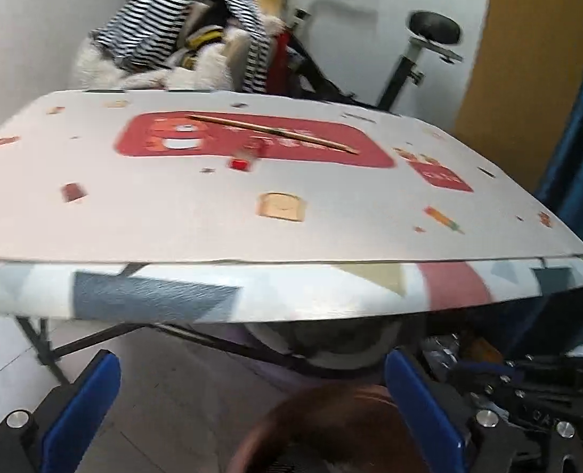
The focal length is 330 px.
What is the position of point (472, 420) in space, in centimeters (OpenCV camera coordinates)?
(5.1, 4.8, 6.9)

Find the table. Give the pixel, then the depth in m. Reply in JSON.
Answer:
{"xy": [146, 212], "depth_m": 0.259}

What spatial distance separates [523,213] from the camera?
432 millimetres

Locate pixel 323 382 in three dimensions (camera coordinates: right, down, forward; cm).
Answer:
(5.9, 24.1, 50.8)

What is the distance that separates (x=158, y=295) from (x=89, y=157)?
23.1 centimetres

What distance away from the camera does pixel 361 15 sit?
1212 millimetres

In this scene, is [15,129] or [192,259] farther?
[15,129]

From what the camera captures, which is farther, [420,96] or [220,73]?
[420,96]

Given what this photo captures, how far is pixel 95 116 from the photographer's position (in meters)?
0.434

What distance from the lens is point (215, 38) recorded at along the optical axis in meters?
0.766

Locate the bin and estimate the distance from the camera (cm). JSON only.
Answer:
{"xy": [253, 446], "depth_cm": 26.1}

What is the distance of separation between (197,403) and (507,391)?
59.9 cm

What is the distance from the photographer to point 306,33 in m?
1.382

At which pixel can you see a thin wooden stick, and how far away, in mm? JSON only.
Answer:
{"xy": [273, 131], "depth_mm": 454}

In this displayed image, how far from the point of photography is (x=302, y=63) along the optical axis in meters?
1.196

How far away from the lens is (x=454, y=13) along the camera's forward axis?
996mm

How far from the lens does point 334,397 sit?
33.4 centimetres

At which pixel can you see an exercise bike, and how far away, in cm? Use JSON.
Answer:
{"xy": [423, 41], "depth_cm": 94.5}

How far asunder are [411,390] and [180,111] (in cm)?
51.7

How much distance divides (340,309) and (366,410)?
8.04 inches

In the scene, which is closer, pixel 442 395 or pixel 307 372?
pixel 442 395
